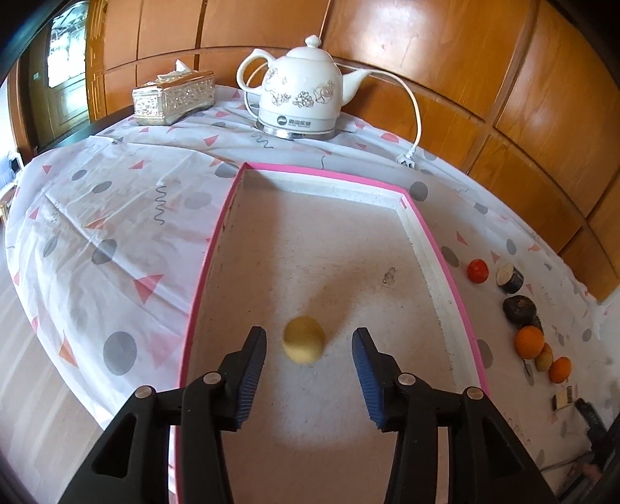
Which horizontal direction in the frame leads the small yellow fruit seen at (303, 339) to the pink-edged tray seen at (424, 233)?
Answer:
Right
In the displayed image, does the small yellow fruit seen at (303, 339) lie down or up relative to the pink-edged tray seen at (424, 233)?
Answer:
Down
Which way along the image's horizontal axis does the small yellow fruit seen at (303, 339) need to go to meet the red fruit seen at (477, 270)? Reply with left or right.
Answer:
Right
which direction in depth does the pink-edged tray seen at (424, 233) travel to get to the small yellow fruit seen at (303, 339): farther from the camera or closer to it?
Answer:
Closer
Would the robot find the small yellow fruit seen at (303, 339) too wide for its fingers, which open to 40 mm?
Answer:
No
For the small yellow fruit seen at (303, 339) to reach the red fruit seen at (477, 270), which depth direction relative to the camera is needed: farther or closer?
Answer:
Farther
